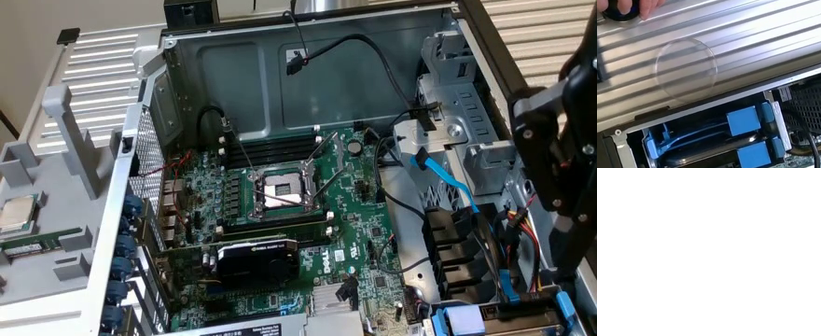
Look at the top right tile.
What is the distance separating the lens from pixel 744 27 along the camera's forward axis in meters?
0.398

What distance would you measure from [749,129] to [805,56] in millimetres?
236

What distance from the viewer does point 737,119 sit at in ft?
0.710

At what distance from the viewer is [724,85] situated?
1.261 feet

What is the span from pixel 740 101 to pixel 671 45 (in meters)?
0.186

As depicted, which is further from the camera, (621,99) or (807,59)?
(807,59)

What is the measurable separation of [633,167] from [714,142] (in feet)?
0.254

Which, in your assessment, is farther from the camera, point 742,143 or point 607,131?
point 742,143

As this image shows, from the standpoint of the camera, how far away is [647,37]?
0.374 m

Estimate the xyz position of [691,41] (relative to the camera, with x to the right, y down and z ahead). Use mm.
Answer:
(-27, -64, 383)

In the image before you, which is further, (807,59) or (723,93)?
(807,59)

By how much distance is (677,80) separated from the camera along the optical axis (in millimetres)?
374

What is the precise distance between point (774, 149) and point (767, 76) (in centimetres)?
19.2

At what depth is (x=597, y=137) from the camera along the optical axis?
0.606 feet

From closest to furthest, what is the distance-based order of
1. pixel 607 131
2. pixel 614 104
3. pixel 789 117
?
1. pixel 607 131
2. pixel 789 117
3. pixel 614 104

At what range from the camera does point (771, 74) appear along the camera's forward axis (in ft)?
1.302

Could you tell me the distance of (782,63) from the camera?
40.1cm

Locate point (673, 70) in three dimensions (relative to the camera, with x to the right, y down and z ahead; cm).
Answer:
(-5.5, -2.0, 37.4)

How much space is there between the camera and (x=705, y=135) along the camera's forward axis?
9.38 inches

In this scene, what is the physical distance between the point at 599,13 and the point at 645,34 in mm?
76

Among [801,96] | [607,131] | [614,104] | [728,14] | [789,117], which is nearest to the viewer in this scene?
[607,131]

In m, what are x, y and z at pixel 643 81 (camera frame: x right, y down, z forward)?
(-0.099, -0.003, 0.366)

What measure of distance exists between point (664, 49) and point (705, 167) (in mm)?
214
